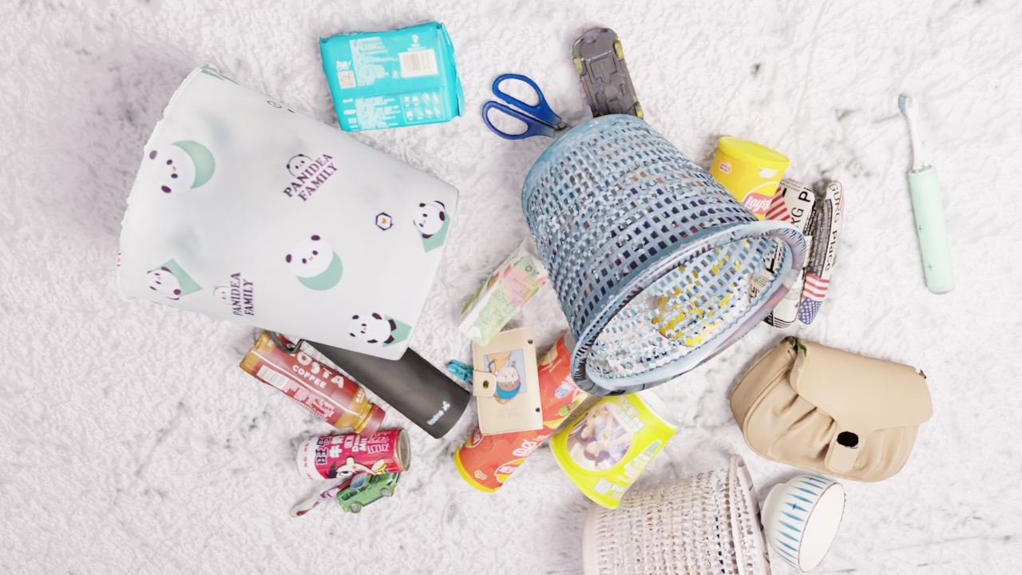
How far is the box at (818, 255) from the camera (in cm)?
77.1
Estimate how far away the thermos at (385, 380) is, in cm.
84.2
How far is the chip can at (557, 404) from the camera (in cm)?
86.1
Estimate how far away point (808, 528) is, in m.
0.865
